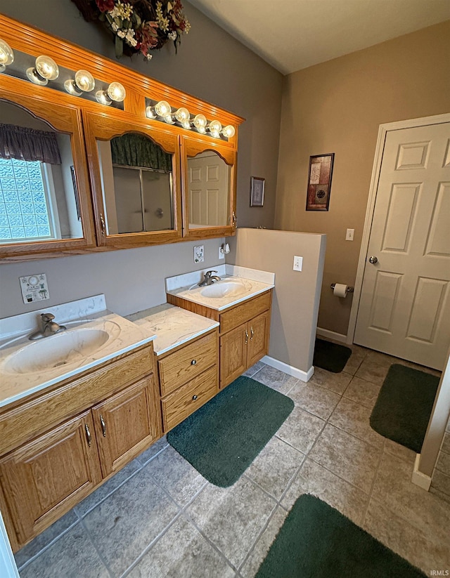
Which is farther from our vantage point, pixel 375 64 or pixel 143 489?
pixel 375 64

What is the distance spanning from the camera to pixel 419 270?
2402 mm

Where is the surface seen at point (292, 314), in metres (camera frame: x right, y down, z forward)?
(0.58, 0.22, 2.24)

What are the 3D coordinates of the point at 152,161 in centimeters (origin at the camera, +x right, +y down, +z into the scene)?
(-44, -78, 158)

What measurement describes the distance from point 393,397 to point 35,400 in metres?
2.43

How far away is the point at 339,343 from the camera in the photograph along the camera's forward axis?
296 centimetres

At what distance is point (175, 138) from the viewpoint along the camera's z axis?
1.62 m

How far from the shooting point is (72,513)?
131 cm

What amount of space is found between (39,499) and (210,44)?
294 centimetres

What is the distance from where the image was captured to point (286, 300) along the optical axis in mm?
2240

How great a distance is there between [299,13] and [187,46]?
850 mm

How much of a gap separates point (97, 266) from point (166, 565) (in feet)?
4.97

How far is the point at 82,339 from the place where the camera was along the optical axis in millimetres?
1409

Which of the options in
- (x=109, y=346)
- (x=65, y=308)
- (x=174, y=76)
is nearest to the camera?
(x=109, y=346)

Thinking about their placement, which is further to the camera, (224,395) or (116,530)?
(224,395)

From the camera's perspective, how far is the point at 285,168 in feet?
9.60

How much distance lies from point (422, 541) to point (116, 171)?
237 cm

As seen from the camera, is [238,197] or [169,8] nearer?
[169,8]

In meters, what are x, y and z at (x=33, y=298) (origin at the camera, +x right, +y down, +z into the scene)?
(-1.02, 0.05, 1.38)

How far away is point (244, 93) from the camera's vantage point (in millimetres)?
2312

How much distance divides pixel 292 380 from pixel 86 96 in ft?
7.90

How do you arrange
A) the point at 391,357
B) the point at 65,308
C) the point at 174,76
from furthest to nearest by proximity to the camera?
the point at 391,357 → the point at 174,76 → the point at 65,308

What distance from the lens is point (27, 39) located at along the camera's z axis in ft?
3.33
